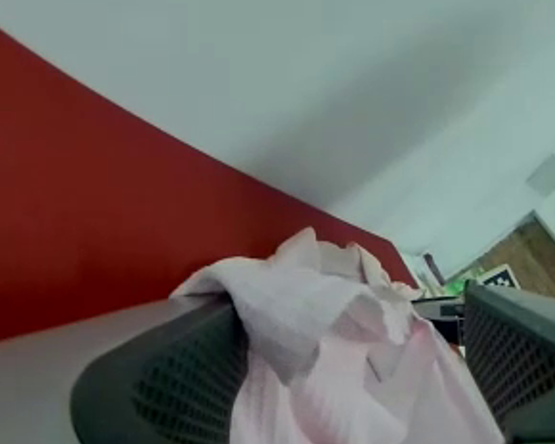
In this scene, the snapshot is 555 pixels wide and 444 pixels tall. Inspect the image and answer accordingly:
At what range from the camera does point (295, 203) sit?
0.394 meters

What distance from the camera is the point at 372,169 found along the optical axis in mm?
419

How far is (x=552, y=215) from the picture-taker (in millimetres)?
1091

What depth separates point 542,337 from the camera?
0.145 ft

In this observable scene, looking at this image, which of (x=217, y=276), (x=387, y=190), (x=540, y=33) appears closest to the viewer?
(x=217, y=276)

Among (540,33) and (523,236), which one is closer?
(540,33)

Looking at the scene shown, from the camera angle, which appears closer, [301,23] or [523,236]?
[301,23]

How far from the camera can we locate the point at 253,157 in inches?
11.82

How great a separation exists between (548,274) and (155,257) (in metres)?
1.874

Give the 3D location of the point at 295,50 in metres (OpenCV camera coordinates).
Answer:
(0.009, -0.133, 0.201)

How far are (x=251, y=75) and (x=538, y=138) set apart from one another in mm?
1079

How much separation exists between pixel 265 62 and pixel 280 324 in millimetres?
194

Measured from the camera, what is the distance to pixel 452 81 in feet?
0.958

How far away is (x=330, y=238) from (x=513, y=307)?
1.225 feet

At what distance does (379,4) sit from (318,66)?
0.074 m

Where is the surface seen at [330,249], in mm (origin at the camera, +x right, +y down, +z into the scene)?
(65, 36, 368)

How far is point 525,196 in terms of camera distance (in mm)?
1162

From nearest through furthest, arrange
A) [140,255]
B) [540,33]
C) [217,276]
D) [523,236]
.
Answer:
[217,276], [140,255], [540,33], [523,236]

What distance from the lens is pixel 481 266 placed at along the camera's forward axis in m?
1.423

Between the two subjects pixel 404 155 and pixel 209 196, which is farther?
pixel 404 155

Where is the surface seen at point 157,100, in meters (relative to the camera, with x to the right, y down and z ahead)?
(-0.093, -0.085, 0.205)

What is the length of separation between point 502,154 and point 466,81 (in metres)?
0.515

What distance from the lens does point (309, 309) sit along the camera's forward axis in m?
0.083
